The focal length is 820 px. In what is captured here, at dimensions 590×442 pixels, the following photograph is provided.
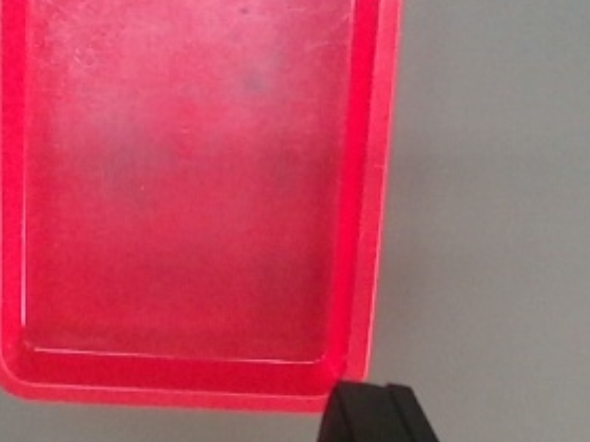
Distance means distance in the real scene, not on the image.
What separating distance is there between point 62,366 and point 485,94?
34.8 cm

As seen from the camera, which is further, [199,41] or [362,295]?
[362,295]

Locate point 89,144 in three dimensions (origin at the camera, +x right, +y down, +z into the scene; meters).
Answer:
(-0.140, -0.052, 0.545)

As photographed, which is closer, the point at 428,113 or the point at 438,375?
the point at 428,113

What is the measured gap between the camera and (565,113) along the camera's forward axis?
57.5 cm

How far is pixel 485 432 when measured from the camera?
0.631 meters

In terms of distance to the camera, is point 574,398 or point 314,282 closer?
point 314,282

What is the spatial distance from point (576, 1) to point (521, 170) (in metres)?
0.119

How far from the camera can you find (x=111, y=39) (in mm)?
528

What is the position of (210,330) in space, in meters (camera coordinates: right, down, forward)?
(-0.061, 0.077, 0.588)

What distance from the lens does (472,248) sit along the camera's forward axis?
593mm

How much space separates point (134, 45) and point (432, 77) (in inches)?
7.94

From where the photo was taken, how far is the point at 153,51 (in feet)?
1.750

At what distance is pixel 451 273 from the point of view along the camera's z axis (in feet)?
1.957

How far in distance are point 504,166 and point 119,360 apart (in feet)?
0.987

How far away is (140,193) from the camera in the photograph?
0.557m

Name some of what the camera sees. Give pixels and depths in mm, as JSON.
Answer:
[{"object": "red tray", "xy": [191, 155], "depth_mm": 554}]

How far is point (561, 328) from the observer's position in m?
0.616
